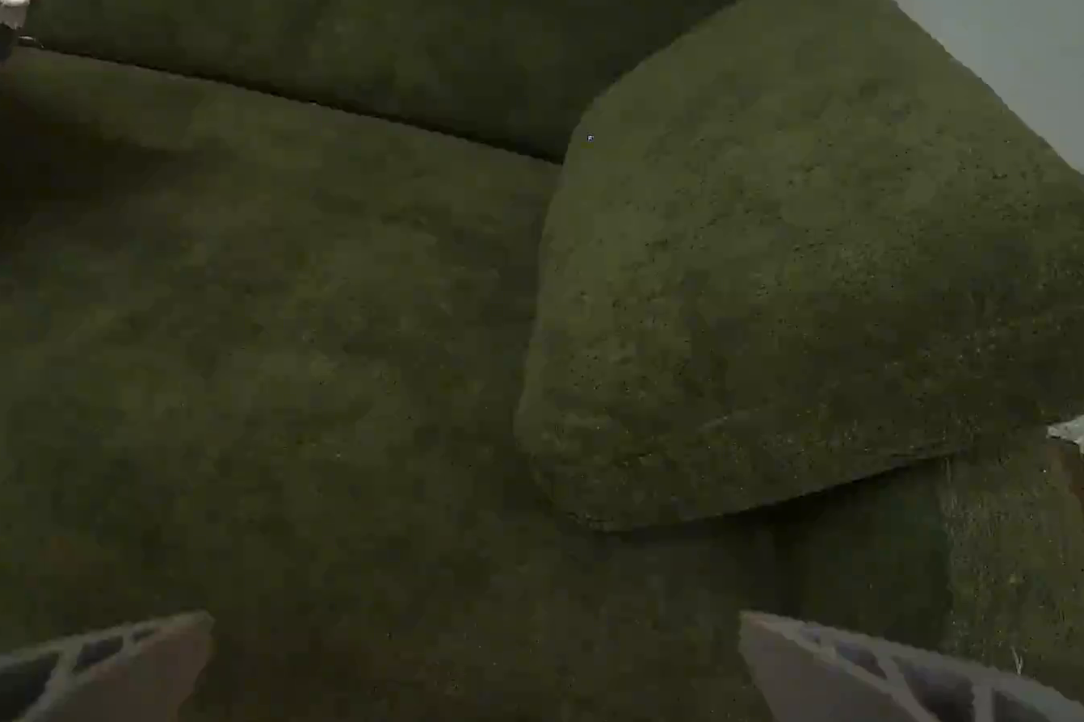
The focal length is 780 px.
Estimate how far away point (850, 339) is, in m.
0.309
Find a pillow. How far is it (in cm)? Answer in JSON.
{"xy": [824, 272], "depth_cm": 31.5}
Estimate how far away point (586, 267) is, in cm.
41.6
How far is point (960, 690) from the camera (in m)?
0.078
